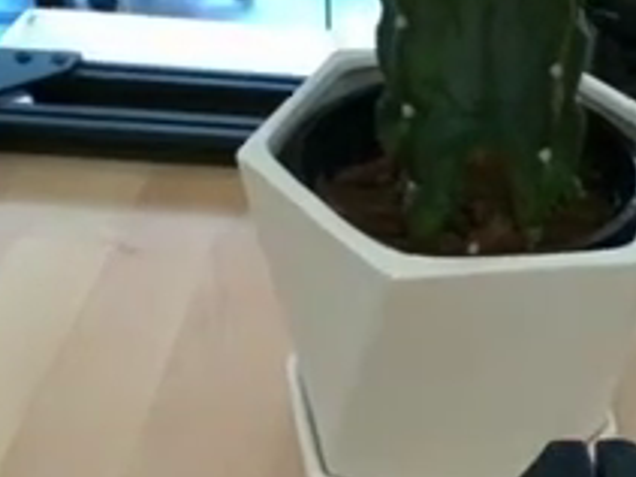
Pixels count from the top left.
Q1. What is the distance between the camera and the spot at (212,46)?
A1. 26.4 inches

Q2. What's the distance to the spot at (513,110) from the camera position?
A2. 11.1 inches

Q3. Where along the depth axis is the spot at (399,469), counting from the camera?
A3. 13.0 inches

Q4. please estimate depth for the spot at (592,122)
A4. 13.2 inches

Q5. What's the depth of the spot at (613,37) in this frame?
A5. 19.0 inches

Q6. Is the spot at (125,303) less than 10 inches away from where the picture was taken? Return a boolean.
A6. false

Q7. What's the camera's distance to the spot at (140,390)?
A7. 16.7 inches

